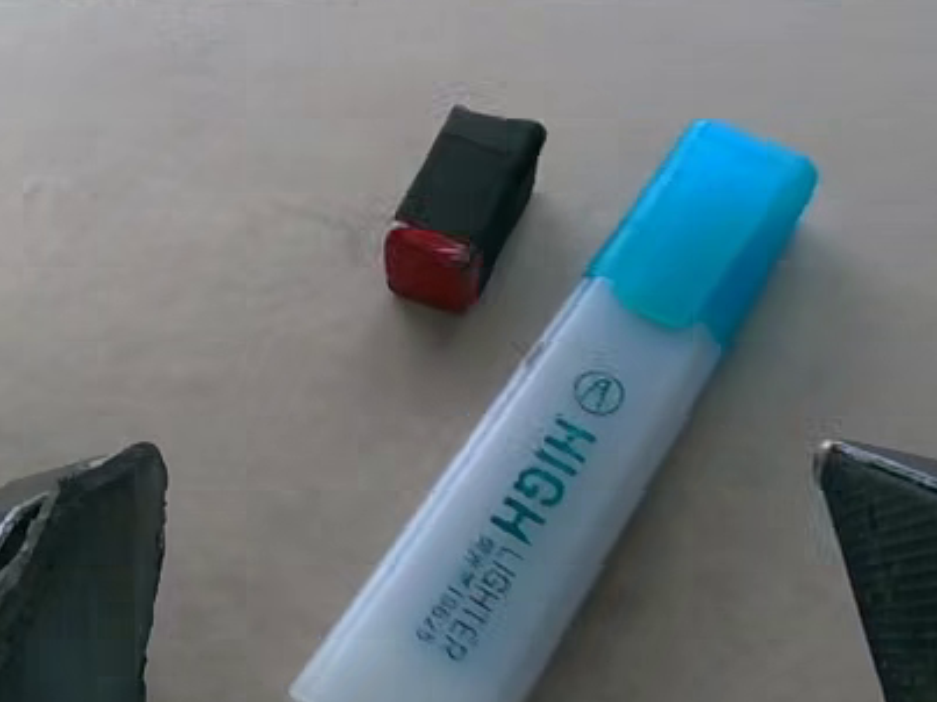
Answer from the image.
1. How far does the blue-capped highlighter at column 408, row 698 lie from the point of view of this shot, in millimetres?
roughly 112 mm
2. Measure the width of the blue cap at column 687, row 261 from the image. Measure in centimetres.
roughly 2.3 cm
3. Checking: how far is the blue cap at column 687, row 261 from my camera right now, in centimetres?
roughly 14.0 cm
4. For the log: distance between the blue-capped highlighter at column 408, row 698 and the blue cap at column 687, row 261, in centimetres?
roughly 7.7 cm
